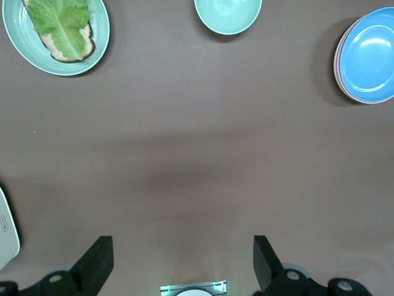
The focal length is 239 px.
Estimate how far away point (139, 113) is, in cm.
55.3
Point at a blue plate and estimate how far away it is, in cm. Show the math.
Position in the image: (371, 54)
Opposite edges: (363, 16), (363, 103)
Apparent size = 103 - 16 = 87 px
Physical size ~ 18.8 cm
Distance from the camera = focal length * physical size / apparent size = 239 * 18.8 / 87 = 51.6 cm
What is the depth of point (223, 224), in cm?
64.6
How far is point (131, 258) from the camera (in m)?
0.650
